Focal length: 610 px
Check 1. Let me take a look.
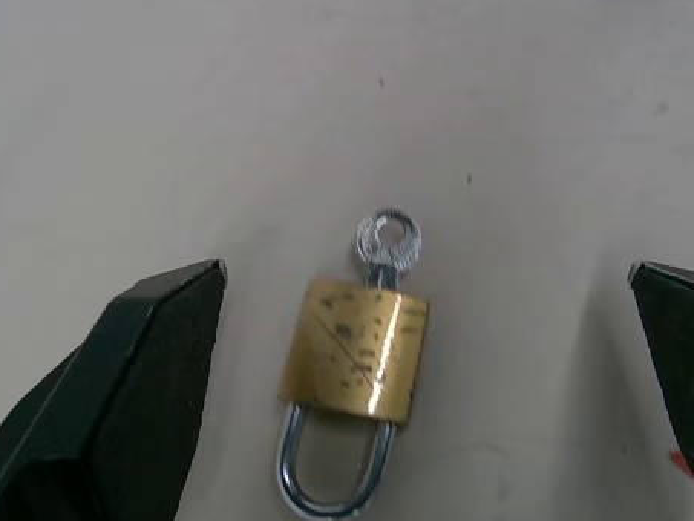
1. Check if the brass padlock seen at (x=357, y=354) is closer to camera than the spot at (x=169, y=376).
nope
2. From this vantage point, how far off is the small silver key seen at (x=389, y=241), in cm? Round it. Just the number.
11
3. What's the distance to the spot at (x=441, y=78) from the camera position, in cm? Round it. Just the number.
12
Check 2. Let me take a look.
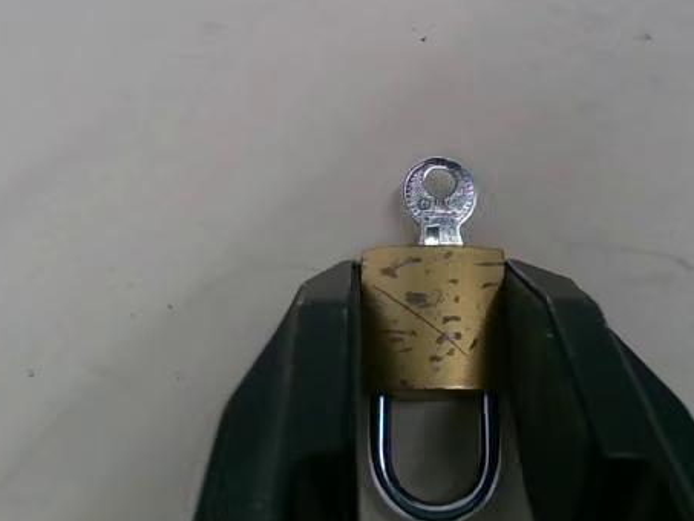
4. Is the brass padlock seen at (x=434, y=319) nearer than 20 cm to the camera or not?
yep
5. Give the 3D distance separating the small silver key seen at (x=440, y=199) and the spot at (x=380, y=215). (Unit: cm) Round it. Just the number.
1
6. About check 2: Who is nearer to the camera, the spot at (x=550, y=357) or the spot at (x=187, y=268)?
spot at (x=550, y=357)
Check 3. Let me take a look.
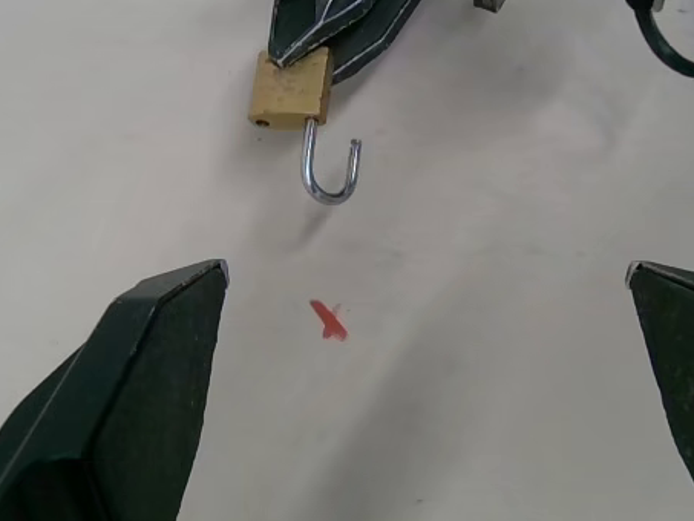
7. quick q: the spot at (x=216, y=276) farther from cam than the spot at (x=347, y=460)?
nope
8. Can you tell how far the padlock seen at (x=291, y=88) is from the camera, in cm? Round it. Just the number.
17
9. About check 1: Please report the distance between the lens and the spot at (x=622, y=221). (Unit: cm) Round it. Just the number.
11
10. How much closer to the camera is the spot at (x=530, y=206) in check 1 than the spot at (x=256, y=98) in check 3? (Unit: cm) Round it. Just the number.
6
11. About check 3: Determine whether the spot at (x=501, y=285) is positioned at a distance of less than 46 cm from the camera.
yep
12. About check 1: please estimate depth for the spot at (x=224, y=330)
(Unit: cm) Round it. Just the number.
11
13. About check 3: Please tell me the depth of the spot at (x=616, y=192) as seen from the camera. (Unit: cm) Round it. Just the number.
22
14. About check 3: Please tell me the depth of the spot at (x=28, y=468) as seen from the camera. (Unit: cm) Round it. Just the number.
6
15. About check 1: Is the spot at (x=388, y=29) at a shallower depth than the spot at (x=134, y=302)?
nope
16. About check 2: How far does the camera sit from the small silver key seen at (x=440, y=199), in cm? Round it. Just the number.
10
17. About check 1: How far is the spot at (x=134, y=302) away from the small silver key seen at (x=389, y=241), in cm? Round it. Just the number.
5
